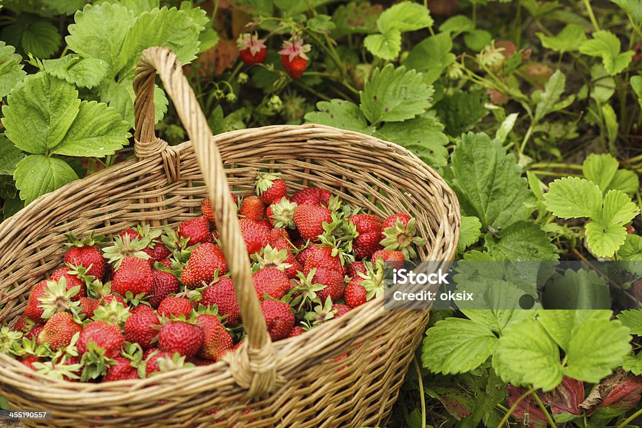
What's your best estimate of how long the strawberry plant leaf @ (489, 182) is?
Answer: 0.080 m
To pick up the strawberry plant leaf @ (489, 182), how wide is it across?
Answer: 0.053 m
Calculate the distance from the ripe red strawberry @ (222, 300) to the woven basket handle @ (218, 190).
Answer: 0.121 m
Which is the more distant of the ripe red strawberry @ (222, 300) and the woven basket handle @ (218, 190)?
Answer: the ripe red strawberry
